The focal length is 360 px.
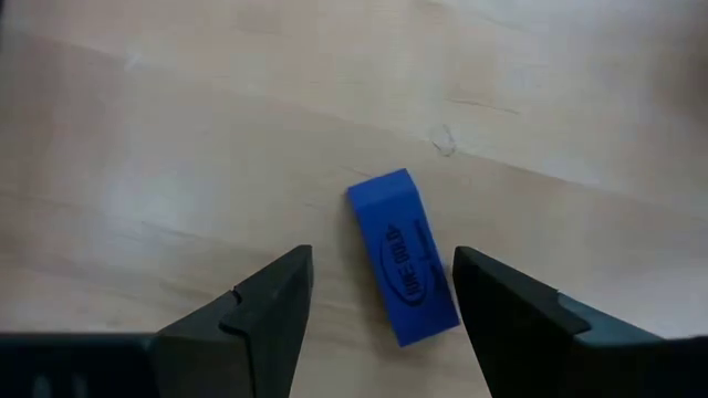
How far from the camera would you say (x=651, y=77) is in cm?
12.4

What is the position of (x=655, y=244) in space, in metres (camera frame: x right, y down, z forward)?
(0.105, 0.015, 0.124)

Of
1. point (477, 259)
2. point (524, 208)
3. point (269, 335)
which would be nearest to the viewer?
point (269, 335)

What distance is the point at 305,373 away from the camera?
4.36 inches

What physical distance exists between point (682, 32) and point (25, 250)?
224 mm

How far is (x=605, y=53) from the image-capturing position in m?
0.122

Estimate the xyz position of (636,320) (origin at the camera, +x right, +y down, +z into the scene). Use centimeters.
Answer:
(9.7, 4.1, 12.3)

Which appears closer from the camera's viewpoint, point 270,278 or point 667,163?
point 270,278

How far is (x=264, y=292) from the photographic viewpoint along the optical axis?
7.3cm

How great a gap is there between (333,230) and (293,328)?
0.122 feet

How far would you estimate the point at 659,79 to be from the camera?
0.409ft

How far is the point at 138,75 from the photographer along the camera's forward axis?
0.106 meters

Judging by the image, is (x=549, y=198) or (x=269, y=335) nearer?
(x=269, y=335)

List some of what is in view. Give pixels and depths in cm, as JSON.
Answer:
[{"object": "blue eraser", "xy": [404, 260], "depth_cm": 10.6}]

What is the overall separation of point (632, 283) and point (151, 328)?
15.8 centimetres

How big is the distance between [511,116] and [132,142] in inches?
4.70

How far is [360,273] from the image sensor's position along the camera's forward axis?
0.370 ft

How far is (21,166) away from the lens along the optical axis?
102 mm
